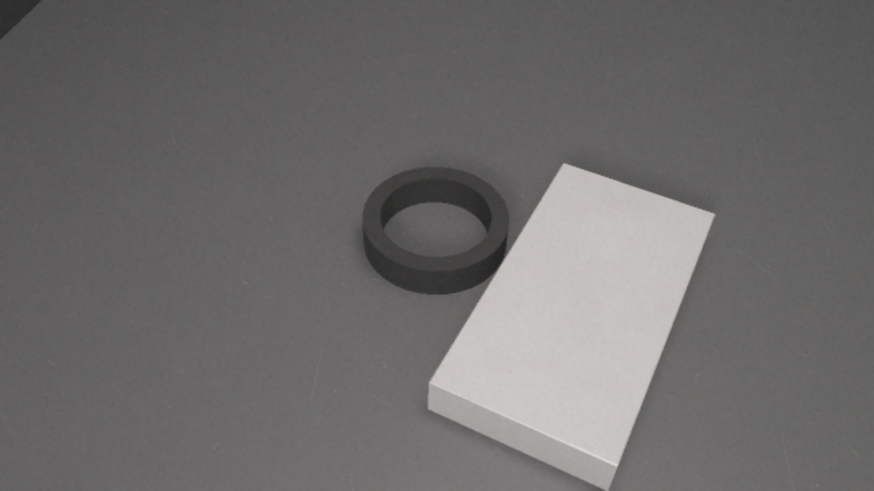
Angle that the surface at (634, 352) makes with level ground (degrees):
0 deg
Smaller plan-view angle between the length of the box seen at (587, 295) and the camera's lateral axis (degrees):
63 deg
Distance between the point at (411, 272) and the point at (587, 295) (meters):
0.112 metres
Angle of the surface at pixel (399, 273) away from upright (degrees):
0 deg
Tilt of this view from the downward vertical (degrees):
43 deg
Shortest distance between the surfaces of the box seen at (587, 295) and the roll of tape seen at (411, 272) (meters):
0.009 metres
